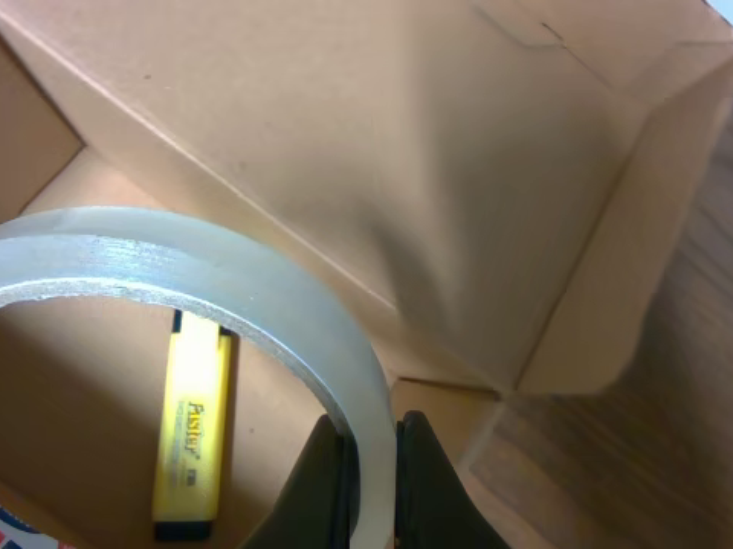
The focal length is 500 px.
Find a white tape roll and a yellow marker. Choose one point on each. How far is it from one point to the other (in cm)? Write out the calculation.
White tape roll: pixel (148, 256), depth ≈ 7.5 cm
Yellow marker: pixel (199, 356), depth ≈ 20.7 cm
Difference in the image plane ≈ 5.3 cm
Depth difference = 20.7 − 7.5 = 13.2 cm
Straight-line distance = √(difference in the image plane² + depth difference²) = √(5.3² + 13.2²) = 14.2 cm
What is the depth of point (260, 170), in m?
0.139
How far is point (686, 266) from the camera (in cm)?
28.6
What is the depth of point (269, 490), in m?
0.218
